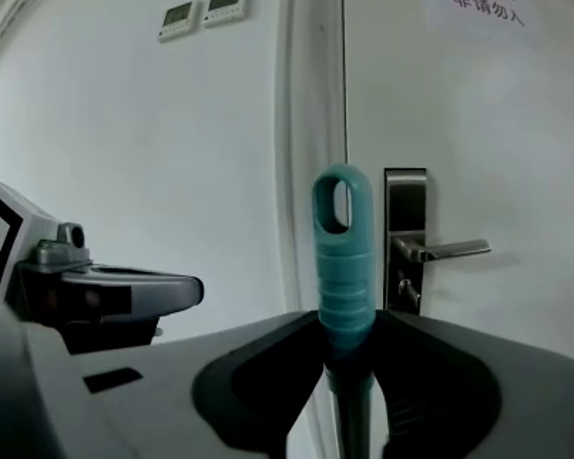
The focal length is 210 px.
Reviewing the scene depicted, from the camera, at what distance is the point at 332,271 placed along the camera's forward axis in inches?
3.51

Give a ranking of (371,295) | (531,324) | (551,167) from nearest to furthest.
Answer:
(371,295), (551,167), (531,324)

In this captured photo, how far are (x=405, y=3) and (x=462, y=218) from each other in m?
0.422

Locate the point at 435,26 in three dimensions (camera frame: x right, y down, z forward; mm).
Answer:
(238, -364, 218)

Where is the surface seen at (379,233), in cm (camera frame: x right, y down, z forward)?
(15.2, 0.9, 33.6)

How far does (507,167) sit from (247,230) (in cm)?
49.9

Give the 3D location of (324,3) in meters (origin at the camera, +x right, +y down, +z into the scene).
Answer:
(0.034, -0.385, 0.252)

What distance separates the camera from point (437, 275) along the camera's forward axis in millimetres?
324

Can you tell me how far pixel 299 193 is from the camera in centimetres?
33.1

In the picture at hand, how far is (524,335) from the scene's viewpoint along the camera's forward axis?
0.989 ft

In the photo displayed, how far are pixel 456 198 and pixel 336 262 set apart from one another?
33.6 cm

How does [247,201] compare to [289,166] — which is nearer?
[289,166]

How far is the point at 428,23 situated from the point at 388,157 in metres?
0.275

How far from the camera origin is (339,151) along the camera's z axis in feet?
1.052

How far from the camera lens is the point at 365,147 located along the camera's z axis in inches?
12.12

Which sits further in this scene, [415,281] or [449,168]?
[415,281]

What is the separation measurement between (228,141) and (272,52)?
177 millimetres

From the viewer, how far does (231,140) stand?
0.367m

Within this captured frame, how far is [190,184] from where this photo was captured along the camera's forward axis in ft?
1.330

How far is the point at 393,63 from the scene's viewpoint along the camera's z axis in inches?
10.24

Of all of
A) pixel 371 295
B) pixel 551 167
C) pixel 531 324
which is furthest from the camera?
pixel 531 324

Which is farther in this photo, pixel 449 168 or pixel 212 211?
pixel 212 211

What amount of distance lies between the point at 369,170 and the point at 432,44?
0.864 feet
